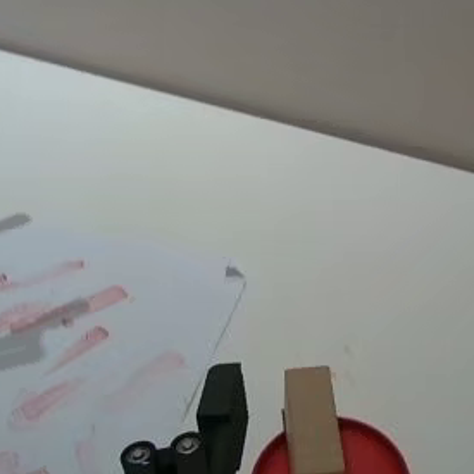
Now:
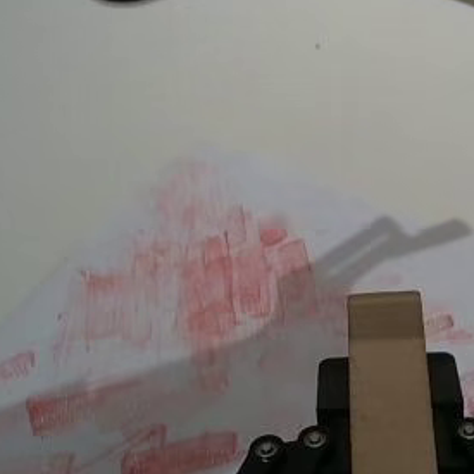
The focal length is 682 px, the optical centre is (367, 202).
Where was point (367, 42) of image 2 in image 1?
out of view
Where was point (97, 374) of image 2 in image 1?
out of view
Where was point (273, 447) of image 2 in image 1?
on the gripper
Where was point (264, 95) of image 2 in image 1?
out of view
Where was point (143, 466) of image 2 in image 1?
out of view
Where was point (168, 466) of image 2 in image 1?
out of view
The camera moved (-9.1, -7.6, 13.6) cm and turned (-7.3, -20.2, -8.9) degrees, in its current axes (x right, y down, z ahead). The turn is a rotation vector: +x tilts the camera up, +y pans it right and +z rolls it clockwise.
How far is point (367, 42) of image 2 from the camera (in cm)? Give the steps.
Same point in image 1: out of view, so can't triangulate
Depth by eye ~ 41.0 cm
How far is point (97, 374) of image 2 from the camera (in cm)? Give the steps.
Same point in image 1: out of view, so can't triangulate
Depth by eye ~ 26.2 cm
